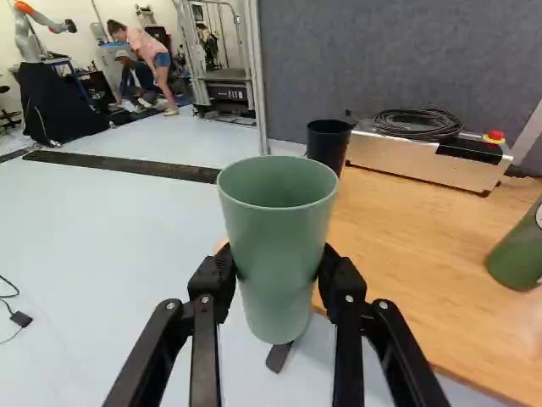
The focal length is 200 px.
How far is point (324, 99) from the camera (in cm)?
72.2
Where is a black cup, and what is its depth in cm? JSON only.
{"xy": [327, 149], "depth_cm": 39.2}
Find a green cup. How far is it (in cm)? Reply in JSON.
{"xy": [278, 253], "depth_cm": 11.9}
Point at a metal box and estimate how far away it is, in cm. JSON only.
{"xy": [406, 161], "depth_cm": 51.4}
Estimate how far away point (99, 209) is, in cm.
164.6
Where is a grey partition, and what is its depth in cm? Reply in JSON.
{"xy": [382, 67], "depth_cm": 58.9}
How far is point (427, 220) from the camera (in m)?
0.422
